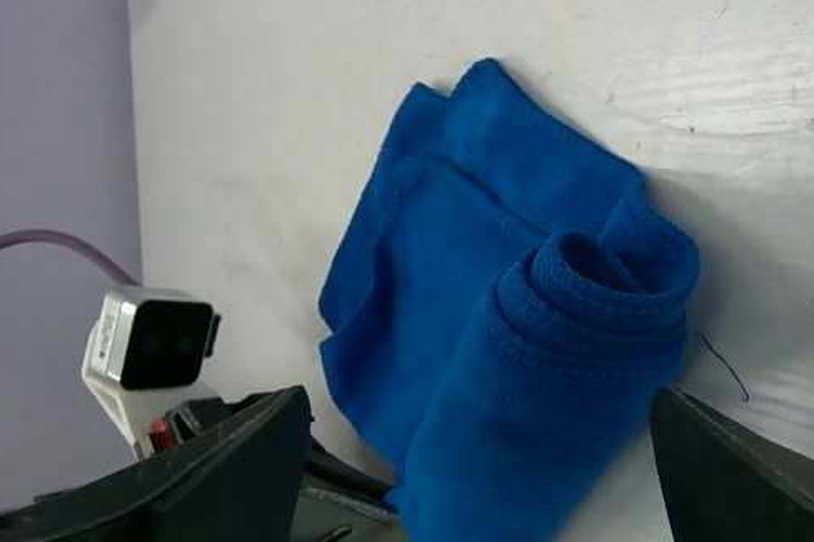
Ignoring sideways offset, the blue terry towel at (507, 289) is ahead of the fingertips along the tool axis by 1.0 in.
